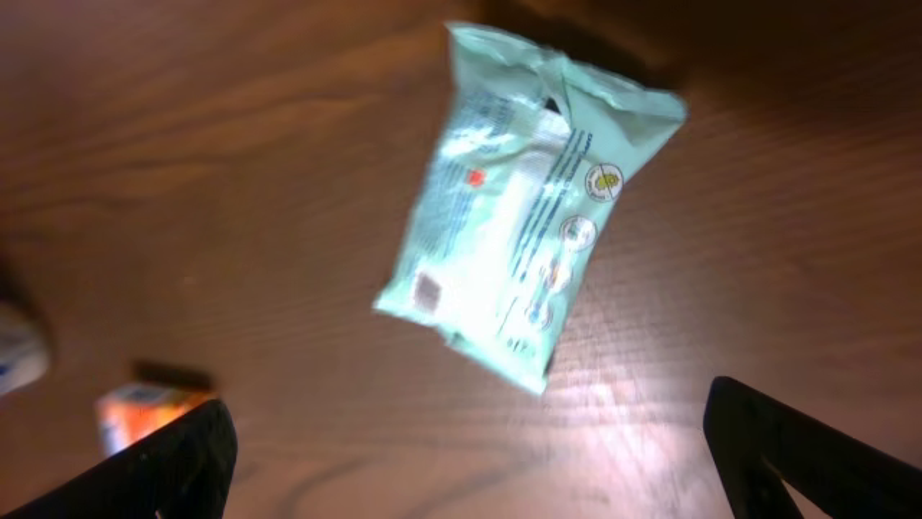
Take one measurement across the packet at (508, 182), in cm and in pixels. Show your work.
Actual span ~ 11.5 cm
Edge pixels: (433, 327), (572, 61)
Span in pixels = sqrt((572 - 433)**2 + (327 - 61)**2) = 300 px
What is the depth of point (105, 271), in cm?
30.0
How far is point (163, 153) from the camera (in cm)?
25.7
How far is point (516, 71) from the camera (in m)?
0.160
